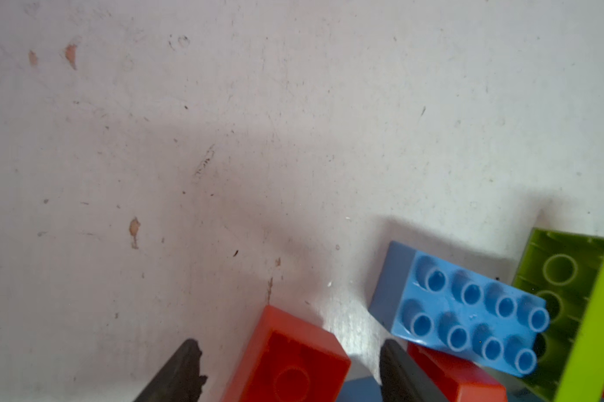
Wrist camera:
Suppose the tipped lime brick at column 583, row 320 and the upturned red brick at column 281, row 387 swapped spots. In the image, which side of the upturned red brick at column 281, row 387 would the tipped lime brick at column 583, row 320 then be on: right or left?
left
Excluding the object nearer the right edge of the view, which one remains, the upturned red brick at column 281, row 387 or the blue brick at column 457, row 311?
the upturned red brick
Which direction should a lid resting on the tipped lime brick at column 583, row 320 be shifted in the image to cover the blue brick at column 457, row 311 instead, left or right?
left
